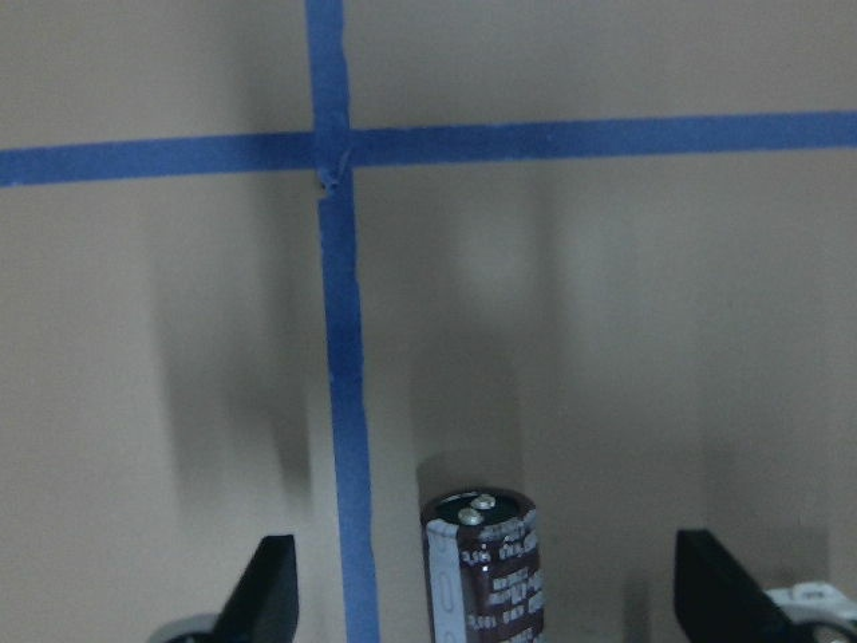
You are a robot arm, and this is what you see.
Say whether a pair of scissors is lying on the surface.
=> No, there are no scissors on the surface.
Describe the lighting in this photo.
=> Dim, with soft shadows
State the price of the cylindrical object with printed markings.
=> Can't tell from the photo
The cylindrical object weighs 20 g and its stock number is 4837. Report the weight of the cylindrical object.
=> 20 g
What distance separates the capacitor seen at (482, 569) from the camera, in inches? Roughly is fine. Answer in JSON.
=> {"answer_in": 6}
